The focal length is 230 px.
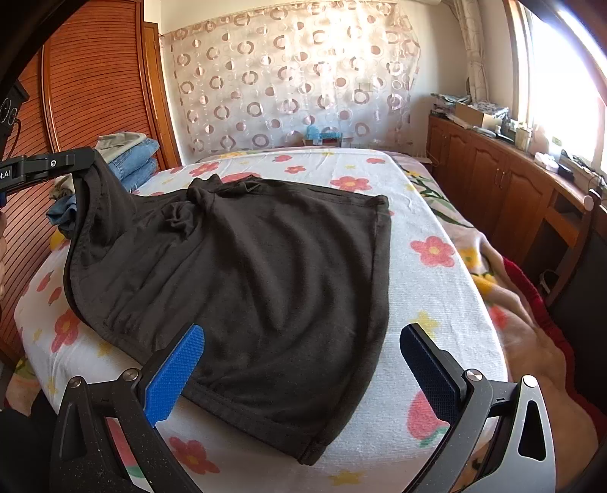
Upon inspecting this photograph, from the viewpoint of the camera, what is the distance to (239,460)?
0.084m

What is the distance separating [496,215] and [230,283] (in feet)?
4.457

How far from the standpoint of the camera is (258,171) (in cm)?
36.0

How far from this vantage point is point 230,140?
1894 mm

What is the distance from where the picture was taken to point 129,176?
0.379 m

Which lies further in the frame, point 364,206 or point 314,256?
point 364,206

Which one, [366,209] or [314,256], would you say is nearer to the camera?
[314,256]

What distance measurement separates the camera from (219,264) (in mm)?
188

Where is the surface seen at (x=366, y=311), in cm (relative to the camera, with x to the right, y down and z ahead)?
(4.2, 3.3, 14.8)

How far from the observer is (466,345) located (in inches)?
4.75

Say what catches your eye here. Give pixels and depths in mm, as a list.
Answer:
- flowered bedsheet [436,288]: 159 mm
- black pants [242,273]: 179 mm

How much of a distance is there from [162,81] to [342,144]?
1.766 metres

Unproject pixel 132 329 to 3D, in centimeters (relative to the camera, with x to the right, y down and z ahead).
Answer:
(-12.6, 5.2, 14.0)

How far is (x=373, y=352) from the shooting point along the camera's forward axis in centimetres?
12.6

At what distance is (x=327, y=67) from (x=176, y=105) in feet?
4.580

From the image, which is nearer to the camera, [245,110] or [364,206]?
[364,206]

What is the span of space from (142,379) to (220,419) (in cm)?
5.4

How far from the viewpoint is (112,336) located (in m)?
0.136
